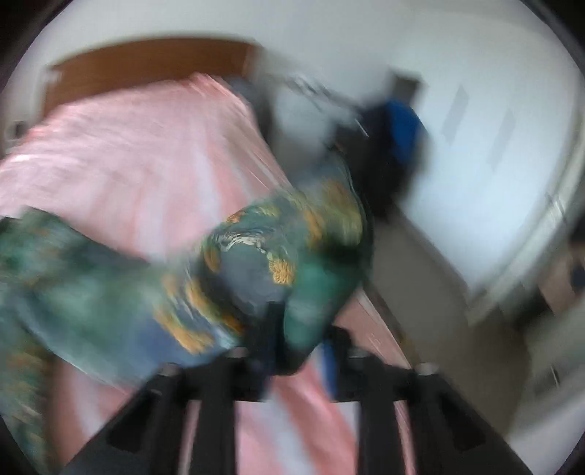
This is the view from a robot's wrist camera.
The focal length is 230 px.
What is the distance between the camera and the surface at column 271, row 399? I need it in cm.

20 centimeters

Please identify which of the surface at column 164, row 184 and the surface at column 172, row 252 is nearest the camera.

the surface at column 172, row 252

For this image, determine the depth of the surface at column 150, row 225. I need it in cm.

35 centimeters

how far away is the surface at column 176, row 154 from the camera in this shot
I need it in cm.

59 centimeters

Using depth, how far is the surface at column 172, row 252 from the surface at column 150, row 225? I need it in cm.

9 centimeters

Is it the surface at column 293, row 404 or the surface at column 334, row 120 that's closer to the camera?

the surface at column 293, row 404

